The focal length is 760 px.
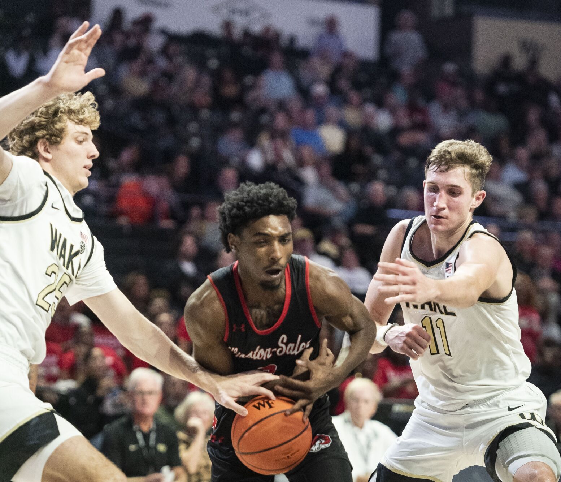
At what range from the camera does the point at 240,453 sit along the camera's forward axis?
380 cm

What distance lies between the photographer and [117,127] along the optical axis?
38.1 feet

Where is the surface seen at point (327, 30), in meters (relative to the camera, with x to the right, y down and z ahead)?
(0.96, -4.30, 15.52)

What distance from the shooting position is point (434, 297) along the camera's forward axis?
345 centimetres

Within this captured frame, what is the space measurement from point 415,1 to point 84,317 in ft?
40.2

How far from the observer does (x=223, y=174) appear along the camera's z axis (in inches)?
420

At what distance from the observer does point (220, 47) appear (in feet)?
47.0

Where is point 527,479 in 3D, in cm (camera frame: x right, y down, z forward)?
(120, 116, 368)

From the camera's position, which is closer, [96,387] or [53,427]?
[53,427]

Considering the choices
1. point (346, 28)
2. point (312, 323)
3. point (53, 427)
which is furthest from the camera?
point (346, 28)

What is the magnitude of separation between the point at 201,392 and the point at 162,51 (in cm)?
771

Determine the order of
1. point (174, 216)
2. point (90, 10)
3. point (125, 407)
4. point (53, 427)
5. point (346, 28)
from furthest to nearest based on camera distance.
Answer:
1. point (346, 28)
2. point (90, 10)
3. point (174, 216)
4. point (125, 407)
5. point (53, 427)

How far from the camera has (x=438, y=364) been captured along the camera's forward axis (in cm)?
427

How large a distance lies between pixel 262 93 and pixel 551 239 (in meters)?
5.49

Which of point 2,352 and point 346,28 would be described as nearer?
point 2,352

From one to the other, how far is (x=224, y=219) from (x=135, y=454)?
3.22m

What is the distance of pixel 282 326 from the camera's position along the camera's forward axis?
388 cm

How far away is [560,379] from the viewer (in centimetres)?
904

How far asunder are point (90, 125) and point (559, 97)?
14.4m

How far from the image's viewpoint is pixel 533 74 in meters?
16.2

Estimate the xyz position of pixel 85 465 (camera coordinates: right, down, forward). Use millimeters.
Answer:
(-808, 928, 3133)

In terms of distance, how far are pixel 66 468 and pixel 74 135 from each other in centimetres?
163

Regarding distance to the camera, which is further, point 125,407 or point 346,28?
point 346,28
